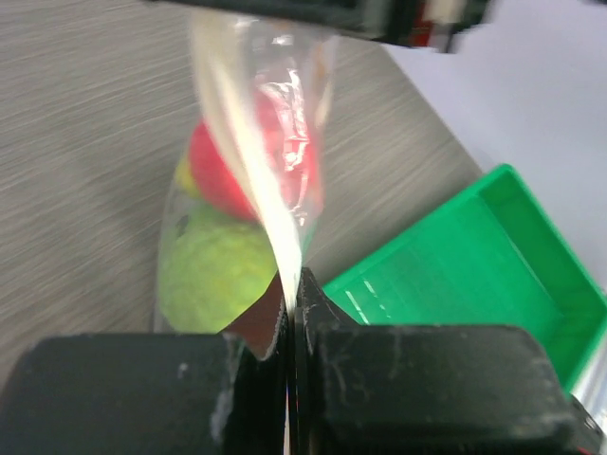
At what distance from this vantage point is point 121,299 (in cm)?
31.5

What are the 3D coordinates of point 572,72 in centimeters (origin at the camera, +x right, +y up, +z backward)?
(34.6, 20.3, -47.5)

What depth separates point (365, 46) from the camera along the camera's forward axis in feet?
1.863

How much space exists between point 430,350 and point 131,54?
46.4 cm

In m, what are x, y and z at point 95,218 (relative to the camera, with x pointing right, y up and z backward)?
(-0.186, 0.010, -0.329)

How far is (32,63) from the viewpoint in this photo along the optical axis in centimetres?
35.5

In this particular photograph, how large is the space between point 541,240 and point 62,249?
56.6 centimetres

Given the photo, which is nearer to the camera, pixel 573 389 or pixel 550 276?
pixel 573 389

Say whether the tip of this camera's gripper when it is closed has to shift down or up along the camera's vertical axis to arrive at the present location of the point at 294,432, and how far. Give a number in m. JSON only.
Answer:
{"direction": "down", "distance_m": 0.034}

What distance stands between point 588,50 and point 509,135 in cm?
13.8

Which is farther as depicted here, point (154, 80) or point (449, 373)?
point (154, 80)

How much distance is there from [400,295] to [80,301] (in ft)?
1.055

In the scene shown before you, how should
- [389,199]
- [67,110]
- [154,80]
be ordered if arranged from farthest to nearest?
[389,199]
[154,80]
[67,110]

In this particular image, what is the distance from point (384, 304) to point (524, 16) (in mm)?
416

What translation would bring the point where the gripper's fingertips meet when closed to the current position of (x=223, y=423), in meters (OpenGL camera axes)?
(-0.003, 0.002, 0.118)

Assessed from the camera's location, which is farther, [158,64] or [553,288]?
[553,288]

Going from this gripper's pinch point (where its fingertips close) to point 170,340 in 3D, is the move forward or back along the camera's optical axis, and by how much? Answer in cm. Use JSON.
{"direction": "back", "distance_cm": 11.5}

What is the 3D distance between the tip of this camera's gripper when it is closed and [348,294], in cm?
26.3

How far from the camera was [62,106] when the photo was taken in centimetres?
35.2

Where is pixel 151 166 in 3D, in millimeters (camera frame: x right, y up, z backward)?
(-151, 62, -367)

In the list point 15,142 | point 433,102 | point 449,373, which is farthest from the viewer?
point 433,102

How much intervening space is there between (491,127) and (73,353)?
2.125ft

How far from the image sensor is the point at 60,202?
12.68 inches

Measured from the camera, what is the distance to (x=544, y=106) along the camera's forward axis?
0.514 m

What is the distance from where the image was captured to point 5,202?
0.305m

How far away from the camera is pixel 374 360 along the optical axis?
0.033 m

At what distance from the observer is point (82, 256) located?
315 mm
